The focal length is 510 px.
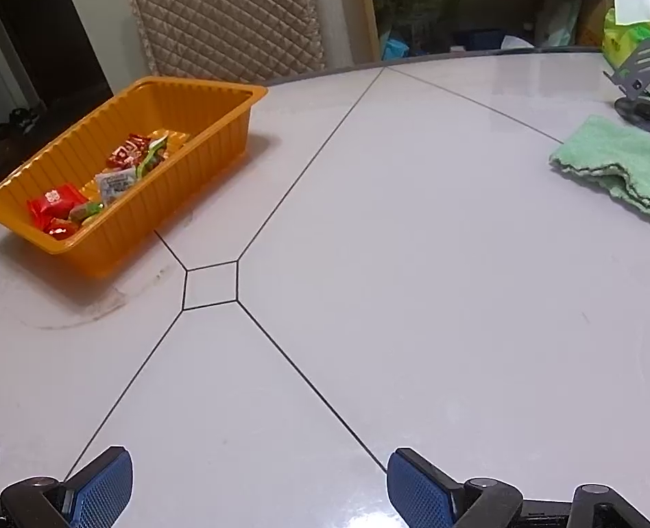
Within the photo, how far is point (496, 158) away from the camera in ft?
1.570

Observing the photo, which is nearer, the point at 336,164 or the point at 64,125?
the point at 336,164

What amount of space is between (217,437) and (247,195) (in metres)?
0.253

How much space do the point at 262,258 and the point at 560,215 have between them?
0.850 ft

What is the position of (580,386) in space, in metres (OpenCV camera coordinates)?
(0.168, 0.073, 0.296)

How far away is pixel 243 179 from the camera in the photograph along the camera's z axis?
51.0 centimetres

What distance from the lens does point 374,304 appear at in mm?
369

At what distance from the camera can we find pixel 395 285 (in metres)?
0.379

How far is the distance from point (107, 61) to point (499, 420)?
1502 mm

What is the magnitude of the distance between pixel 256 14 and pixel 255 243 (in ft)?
2.962

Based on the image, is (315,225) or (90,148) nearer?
(315,225)

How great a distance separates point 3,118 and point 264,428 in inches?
123.40

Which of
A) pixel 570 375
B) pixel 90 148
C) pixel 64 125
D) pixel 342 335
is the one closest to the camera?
pixel 570 375

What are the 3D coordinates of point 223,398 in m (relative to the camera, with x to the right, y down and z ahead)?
(-0.067, 0.089, 0.328)

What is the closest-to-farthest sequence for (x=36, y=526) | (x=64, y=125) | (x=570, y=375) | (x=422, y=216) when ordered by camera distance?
(x=36, y=526), (x=570, y=375), (x=422, y=216), (x=64, y=125)

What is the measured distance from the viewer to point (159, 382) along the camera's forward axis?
34.4 cm

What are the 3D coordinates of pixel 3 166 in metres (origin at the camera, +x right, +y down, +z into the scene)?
(-1.730, -0.592, 2.387)

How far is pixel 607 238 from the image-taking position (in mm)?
384

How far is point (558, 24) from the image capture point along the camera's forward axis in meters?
1.134

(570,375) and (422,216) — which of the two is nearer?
(570,375)

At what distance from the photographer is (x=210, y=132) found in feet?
1.504

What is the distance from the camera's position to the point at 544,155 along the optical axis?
474mm

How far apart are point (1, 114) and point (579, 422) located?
3245 millimetres
